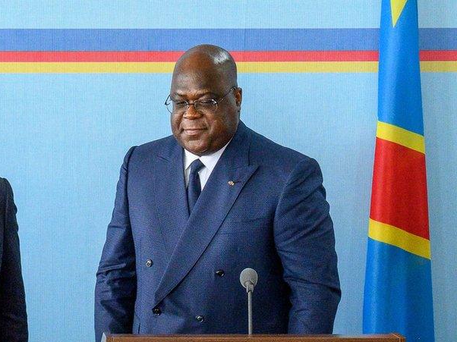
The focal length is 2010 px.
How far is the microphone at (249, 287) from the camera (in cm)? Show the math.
Opposite edges: (248, 267), (248, 334)
Physical size across the view ≈ 11.4 cm
Apparent size = 334 - 267 = 67 px
Depth = focal length × physical size / apparent size = 2010 × 11.4 / 67 = 342.0 cm
